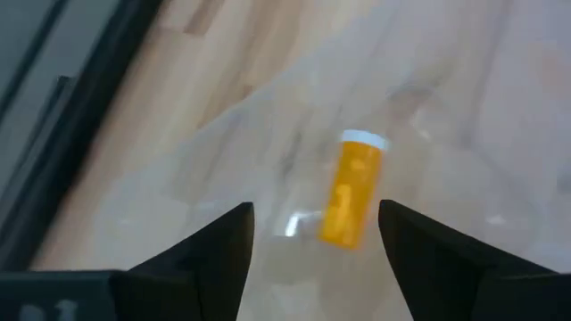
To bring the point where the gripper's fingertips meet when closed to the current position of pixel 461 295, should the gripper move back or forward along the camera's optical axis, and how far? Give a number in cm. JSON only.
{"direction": "back", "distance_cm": 4.8}

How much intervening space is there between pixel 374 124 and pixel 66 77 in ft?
0.759

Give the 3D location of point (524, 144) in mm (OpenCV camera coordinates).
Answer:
(138, -11, 167)

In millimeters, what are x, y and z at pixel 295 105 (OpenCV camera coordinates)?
(5, -39, 196)

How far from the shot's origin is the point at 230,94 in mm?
206

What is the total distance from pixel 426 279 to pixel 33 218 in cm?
24.5

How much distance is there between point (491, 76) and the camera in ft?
0.586

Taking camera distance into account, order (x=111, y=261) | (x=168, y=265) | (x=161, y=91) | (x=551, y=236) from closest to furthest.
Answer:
(x=168, y=265) < (x=551, y=236) < (x=111, y=261) < (x=161, y=91)

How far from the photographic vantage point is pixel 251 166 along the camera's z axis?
0.192 meters

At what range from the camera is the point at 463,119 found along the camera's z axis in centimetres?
17.6

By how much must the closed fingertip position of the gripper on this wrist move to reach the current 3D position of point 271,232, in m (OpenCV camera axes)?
(-0.020, 0.024, 0.071)

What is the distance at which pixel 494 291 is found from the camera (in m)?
0.052

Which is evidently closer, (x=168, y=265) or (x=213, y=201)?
(x=168, y=265)

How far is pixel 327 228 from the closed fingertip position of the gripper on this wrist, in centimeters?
4.9

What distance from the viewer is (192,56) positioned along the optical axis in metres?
0.218

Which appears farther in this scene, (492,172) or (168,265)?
(492,172)

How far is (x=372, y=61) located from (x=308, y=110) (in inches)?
2.14

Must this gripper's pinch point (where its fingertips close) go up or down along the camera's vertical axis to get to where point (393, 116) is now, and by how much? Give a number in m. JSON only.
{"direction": "up", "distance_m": 0.049}

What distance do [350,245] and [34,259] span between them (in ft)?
0.725

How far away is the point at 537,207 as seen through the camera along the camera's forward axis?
0.160m

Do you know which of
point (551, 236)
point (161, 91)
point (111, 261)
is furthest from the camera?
point (161, 91)

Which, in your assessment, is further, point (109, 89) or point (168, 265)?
point (109, 89)

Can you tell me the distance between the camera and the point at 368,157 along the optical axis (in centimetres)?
15.4

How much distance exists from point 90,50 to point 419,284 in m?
0.257

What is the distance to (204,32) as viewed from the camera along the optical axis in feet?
0.724

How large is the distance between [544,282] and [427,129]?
148 millimetres

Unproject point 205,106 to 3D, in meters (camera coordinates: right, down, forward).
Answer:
(-0.059, -0.041, 0.207)
